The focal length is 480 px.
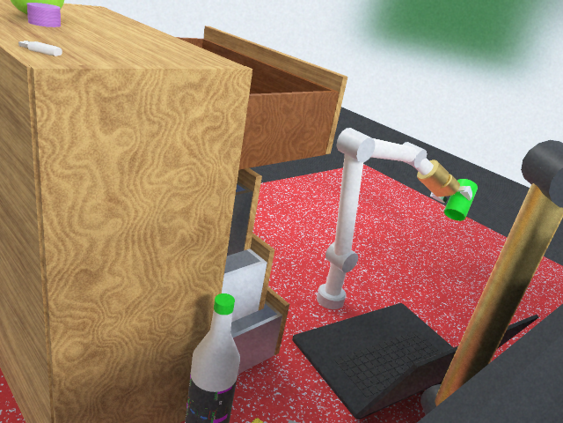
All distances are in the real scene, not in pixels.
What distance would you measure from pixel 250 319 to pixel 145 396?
13.05 inches

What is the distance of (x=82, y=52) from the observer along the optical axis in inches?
21.22

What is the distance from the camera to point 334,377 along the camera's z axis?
1008 millimetres

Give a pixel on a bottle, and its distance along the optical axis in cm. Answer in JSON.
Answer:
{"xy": [214, 368], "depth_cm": 73.3}

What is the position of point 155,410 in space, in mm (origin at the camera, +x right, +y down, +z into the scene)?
(-210, 330, 799)

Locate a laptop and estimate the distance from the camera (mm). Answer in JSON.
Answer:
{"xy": [382, 357], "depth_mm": 1087}

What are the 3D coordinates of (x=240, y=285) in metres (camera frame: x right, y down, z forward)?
(-0.071, 0.129, 0.842)

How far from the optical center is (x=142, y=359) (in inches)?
28.46

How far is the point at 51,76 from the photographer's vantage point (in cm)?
45.9

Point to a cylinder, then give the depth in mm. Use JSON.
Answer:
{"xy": [44, 14], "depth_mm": 626}

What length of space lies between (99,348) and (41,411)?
0.498ft

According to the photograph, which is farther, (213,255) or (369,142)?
(369,142)

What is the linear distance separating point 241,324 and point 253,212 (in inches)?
15.91

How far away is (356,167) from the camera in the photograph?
3.392ft

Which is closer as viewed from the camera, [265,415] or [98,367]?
[98,367]

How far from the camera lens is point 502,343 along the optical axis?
1.03 metres

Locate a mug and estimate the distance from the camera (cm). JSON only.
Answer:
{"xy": [460, 202], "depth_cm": 142.8}

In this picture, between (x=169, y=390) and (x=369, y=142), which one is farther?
(x=369, y=142)

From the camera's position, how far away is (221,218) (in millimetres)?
700

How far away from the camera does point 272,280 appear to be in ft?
4.26

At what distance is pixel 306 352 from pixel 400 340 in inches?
9.71
